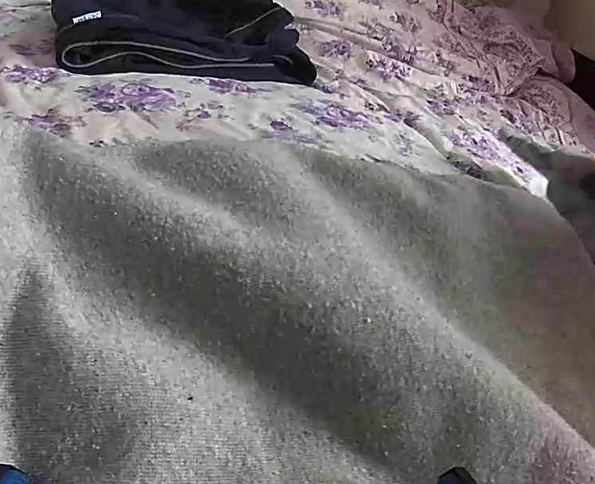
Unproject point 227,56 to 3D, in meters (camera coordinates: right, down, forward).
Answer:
(-0.059, -0.173, 0.428)

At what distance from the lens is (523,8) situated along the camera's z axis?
0.890 meters

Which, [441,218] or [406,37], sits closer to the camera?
[441,218]

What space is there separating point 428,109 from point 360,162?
34.8 centimetres

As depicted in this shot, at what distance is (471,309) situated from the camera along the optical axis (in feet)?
0.574

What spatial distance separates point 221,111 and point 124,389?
26.6 centimetres

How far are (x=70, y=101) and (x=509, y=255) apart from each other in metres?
0.282

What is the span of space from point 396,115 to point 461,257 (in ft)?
1.017

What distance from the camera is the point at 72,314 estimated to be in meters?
0.108

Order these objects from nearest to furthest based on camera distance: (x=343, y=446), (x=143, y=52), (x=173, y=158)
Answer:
(x=343, y=446) → (x=173, y=158) → (x=143, y=52)

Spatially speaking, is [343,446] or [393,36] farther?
[393,36]

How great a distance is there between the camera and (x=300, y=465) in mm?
107

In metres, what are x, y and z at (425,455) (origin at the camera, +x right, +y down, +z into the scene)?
(0.035, 0.054, 0.116)

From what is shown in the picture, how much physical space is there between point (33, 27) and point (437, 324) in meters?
0.520

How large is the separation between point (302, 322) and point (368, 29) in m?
0.629

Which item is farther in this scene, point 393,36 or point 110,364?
point 393,36

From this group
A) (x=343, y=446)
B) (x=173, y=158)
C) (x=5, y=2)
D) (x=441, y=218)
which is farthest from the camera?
(x=5, y=2)

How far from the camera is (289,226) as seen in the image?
0.155m

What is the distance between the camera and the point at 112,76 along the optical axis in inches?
13.97

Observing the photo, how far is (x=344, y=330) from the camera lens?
0.134 m

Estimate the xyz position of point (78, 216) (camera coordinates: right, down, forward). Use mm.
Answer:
(-60, -9, 126)

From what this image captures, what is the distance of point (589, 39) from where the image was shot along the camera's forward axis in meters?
0.867

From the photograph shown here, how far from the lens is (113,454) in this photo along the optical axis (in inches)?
3.63
